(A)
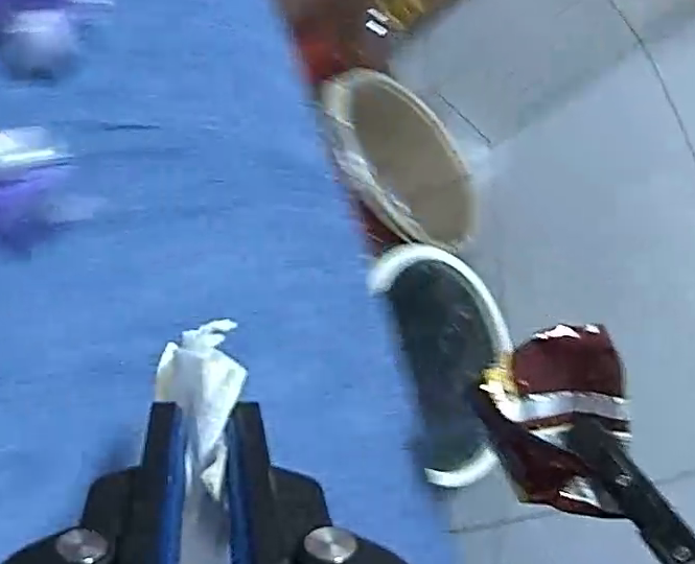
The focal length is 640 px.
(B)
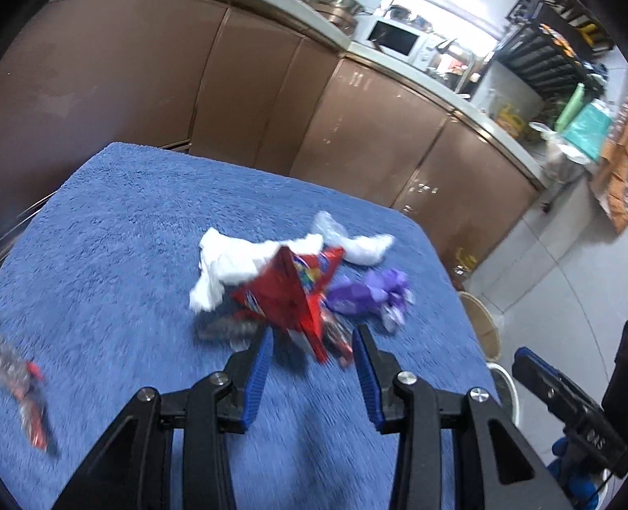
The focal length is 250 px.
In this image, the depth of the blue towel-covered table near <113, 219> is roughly 199 mm.
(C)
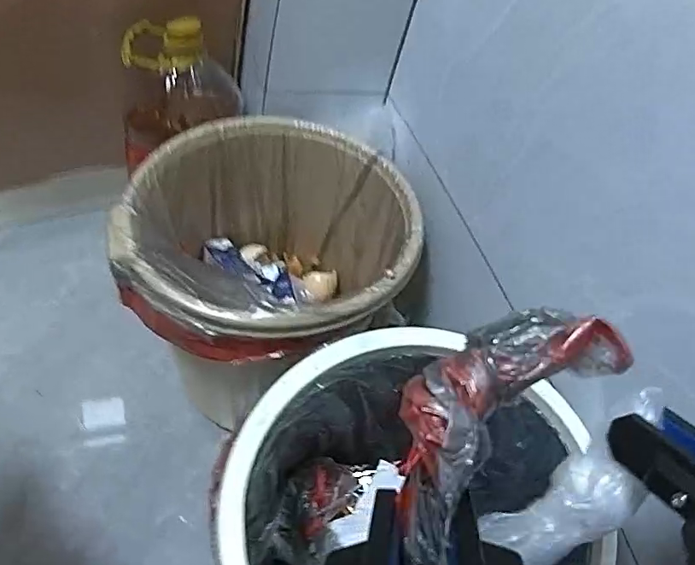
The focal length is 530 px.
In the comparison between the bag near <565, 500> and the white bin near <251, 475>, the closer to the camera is the bag.
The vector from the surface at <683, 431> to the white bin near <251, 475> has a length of 211 mm.
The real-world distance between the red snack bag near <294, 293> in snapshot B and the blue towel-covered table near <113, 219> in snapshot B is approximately 215 mm.
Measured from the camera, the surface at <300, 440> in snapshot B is 141 mm away.
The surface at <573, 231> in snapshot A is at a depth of 774 mm.
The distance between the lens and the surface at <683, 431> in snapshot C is 141 mm.
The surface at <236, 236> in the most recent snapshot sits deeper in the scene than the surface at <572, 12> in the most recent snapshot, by 334 mm.
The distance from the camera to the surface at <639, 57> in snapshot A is 806 mm.
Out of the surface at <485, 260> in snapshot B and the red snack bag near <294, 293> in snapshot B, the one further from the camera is the surface at <485, 260> in snapshot B.
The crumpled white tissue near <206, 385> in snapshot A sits 132 mm from the camera.
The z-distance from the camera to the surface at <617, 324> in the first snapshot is 658 mm.
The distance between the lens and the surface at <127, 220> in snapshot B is 207 mm.
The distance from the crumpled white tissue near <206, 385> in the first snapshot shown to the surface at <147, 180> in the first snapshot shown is 168 mm.
